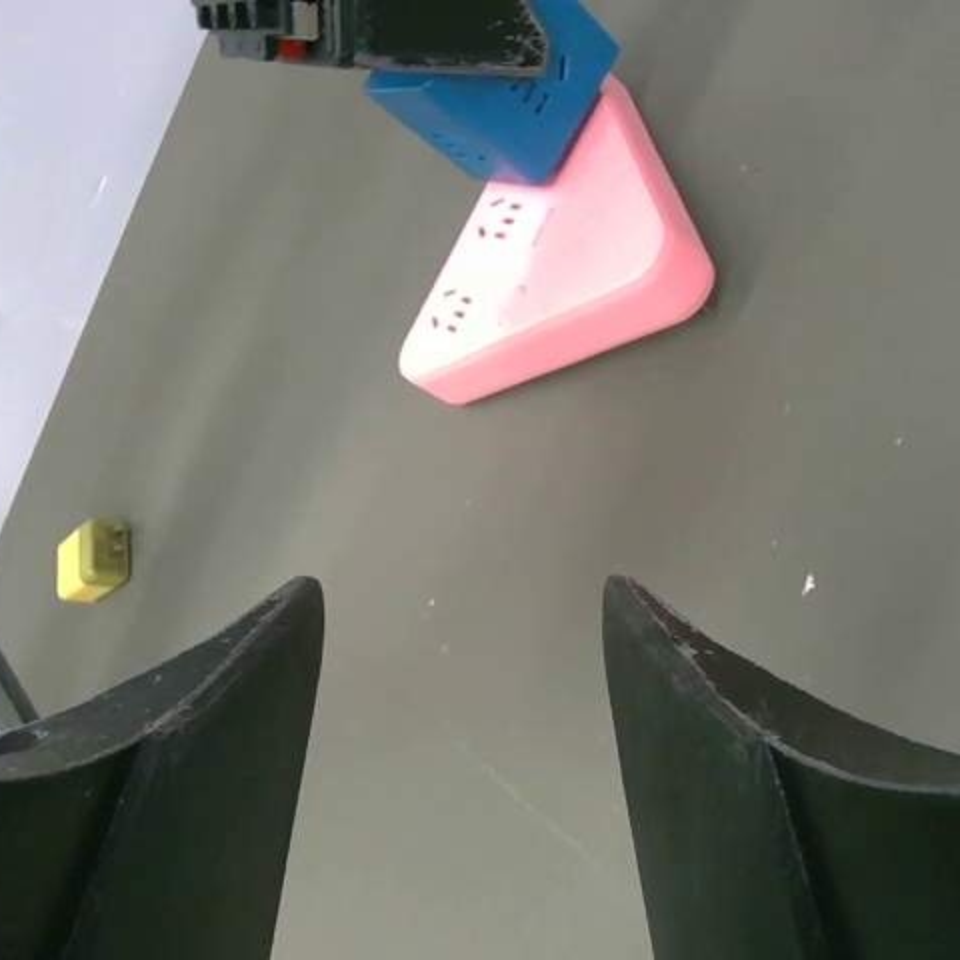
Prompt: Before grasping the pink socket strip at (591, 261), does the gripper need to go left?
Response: no

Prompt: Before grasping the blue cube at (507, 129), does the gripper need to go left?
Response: no

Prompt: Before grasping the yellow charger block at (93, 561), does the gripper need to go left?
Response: yes

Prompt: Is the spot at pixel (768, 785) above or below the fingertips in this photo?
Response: below

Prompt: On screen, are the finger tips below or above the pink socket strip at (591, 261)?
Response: below

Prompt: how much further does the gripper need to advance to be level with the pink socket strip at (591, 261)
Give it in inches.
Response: 6.3 in

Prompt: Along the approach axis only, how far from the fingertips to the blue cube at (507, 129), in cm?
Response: 19.6 cm

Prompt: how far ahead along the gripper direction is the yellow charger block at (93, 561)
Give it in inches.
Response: 7.7 in

